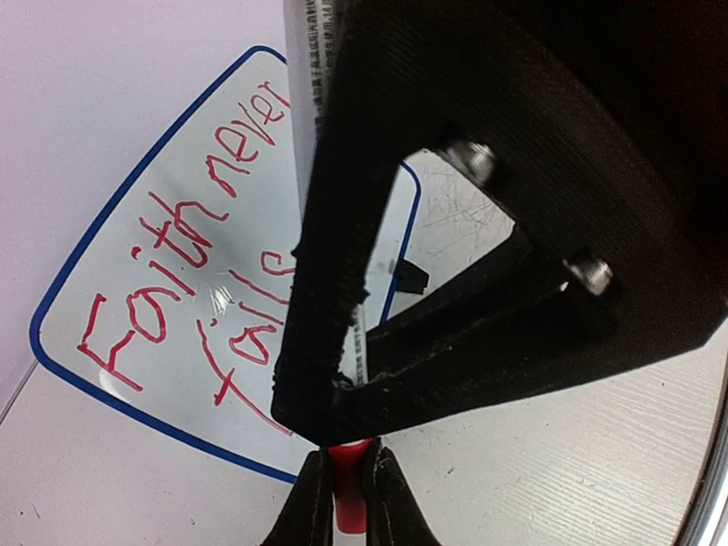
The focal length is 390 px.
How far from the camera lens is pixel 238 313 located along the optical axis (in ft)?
0.745

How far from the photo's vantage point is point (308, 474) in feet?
0.250

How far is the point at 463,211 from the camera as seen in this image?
0.375 m

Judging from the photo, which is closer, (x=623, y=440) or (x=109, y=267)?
(x=109, y=267)

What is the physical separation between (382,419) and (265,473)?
18.1 cm

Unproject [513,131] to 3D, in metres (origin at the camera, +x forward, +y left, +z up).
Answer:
(0.034, -0.015, 0.013)

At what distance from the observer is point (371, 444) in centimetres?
8.5

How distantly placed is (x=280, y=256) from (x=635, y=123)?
24.1 centimetres

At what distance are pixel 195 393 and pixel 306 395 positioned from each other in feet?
0.515

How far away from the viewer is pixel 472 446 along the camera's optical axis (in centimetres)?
25.0

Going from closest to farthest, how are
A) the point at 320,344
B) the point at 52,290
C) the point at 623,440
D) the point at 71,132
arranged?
the point at 320,344 < the point at 52,290 < the point at 623,440 < the point at 71,132

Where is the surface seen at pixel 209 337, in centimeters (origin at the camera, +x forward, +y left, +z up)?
(21.1, 8.4, -4.1)

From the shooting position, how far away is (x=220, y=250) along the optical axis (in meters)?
0.228

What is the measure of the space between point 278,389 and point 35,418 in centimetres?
55.2

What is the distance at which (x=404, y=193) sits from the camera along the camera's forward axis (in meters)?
0.363

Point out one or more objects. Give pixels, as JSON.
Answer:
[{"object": "red-and-white marker pen", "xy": [347, 521]}]

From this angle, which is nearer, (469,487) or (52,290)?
(52,290)

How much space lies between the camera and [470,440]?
0.832ft
